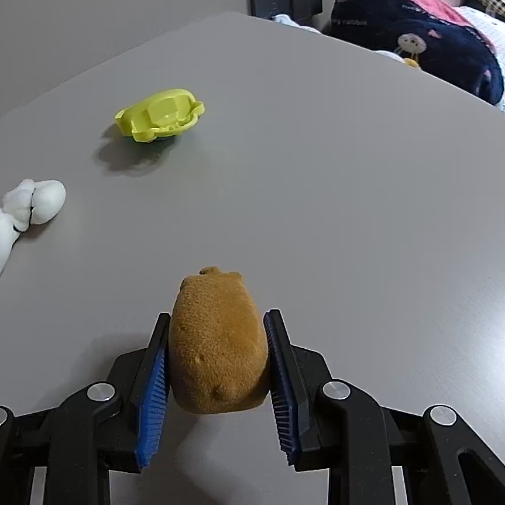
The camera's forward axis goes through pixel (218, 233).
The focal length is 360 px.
- Tell me the coordinates of the white plush in the camera's frame of reference, where the axes are x forward, y left, z up, in mm.
= (181, 120, 3)
- Give the brown plush toy's coordinates in the camera frame, in mm, with axes x forward, y left, z up.
= (92, 0, -29)
